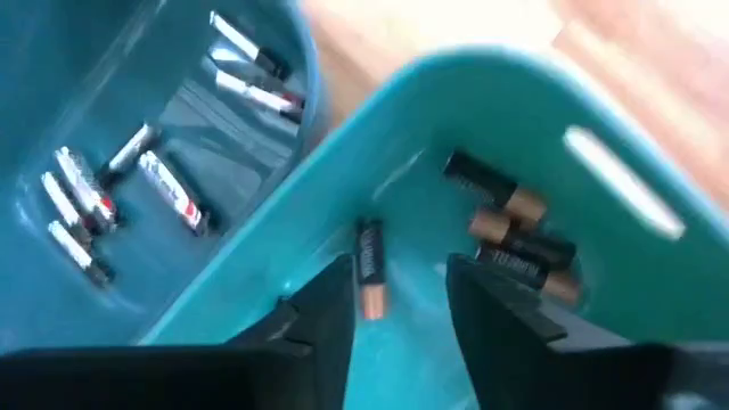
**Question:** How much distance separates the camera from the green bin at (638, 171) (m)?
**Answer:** 0.109 m

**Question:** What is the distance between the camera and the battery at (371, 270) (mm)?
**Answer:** 180 mm

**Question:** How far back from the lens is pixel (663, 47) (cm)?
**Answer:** 16.5 cm

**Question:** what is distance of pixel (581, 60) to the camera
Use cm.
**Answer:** 17.0 cm

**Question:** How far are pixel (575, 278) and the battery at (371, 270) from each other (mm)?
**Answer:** 97 mm

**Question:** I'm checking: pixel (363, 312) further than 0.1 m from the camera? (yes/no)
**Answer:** Yes

